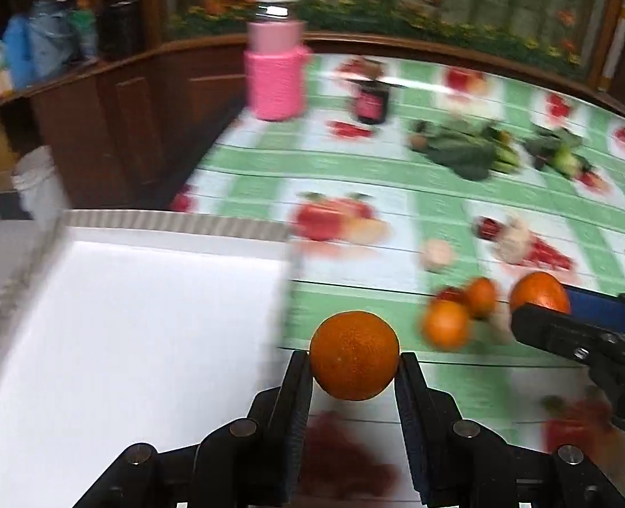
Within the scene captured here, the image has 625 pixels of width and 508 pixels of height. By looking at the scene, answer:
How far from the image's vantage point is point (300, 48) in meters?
0.42

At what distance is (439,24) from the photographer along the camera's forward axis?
1.05 metres

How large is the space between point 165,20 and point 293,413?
149.7 cm

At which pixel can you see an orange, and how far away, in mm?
(355, 355), 106 mm

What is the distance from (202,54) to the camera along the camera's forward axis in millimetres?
1126

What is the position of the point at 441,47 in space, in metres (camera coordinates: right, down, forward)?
(0.443, -0.766, 1.064)

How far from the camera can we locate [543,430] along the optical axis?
0.570 ft

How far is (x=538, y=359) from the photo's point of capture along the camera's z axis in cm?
21.4

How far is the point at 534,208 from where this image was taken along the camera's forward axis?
34.9 cm

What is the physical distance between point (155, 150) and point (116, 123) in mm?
240

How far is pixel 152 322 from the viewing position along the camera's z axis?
229 mm

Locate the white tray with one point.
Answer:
(128, 340)

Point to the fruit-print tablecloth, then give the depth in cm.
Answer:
(556, 226), 32.7 cm

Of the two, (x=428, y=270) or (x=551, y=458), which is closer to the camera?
(x=551, y=458)

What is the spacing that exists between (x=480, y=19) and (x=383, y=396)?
4.688 ft

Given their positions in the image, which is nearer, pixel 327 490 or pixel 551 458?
pixel 551 458

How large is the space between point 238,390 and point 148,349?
0.07m

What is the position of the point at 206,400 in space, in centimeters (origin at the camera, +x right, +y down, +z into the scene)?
(-6.5, 8.6, 19.2)

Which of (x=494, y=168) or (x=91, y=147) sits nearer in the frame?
(x=494, y=168)

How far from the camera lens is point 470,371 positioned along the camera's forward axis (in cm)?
21.2
